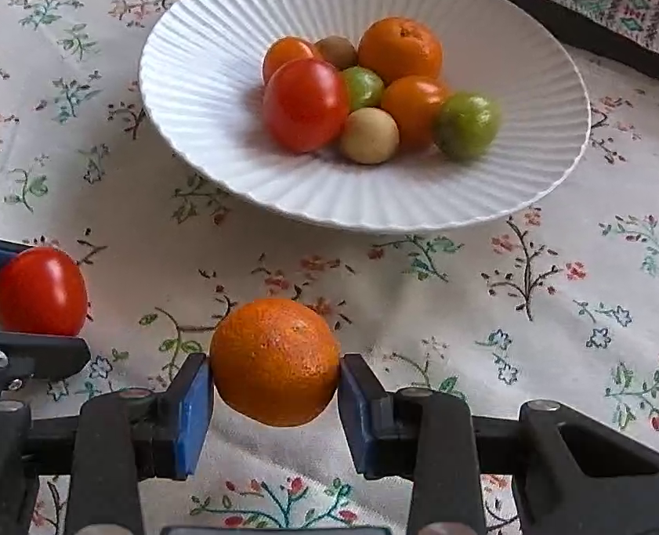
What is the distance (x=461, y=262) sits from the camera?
241mm

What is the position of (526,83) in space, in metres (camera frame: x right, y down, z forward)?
(0.101, -0.090, 0.271)

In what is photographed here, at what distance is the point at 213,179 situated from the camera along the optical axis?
0.672 ft

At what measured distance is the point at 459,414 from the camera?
9.4cm

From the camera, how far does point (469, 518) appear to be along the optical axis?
2.54 inches

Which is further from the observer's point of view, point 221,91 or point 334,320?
point 221,91

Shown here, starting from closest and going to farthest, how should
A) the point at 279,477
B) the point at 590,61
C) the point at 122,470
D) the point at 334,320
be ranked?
the point at 122,470
the point at 279,477
the point at 334,320
the point at 590,61

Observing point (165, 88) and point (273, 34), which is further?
point (273, 34)

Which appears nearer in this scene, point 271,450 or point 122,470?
point 122,470

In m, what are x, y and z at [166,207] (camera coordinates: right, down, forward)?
(-0.071, -0.026, 0.248)

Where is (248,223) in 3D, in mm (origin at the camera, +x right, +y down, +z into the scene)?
(-34, -18, 242)

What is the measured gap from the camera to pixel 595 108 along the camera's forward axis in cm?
31.4

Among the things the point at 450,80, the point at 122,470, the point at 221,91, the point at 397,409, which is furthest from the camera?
the point at 450,80

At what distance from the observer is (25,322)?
0.19 metres

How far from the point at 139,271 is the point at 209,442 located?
7.9 centimetres

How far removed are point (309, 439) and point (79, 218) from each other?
14.1 centimetres

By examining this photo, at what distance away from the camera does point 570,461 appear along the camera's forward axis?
7.5 cm

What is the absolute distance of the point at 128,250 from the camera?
0.23 meters

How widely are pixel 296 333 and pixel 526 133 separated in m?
0.17

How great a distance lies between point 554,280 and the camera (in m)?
0.24

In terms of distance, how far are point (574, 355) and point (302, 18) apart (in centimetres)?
22.3

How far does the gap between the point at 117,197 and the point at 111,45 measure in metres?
0.13

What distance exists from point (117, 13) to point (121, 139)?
0.13 metres
